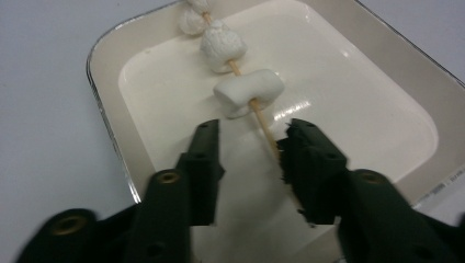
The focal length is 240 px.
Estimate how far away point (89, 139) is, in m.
0.12
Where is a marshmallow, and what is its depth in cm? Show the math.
Location: (259, 84)
Opposite edges: (221, 102), (280, 80)
Span in the image = √((280 − 221)² + (102 − 80)²) = 63 px
Actual span ≈ 2.9 cm
Distance from the camera = focal length × actual span / span in the image = 240 × 2.9 / 63 = 11.0 cm
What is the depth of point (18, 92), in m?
0.14
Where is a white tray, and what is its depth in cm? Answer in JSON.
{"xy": [369, 89], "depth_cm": 13.0}
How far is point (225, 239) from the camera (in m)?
0.10
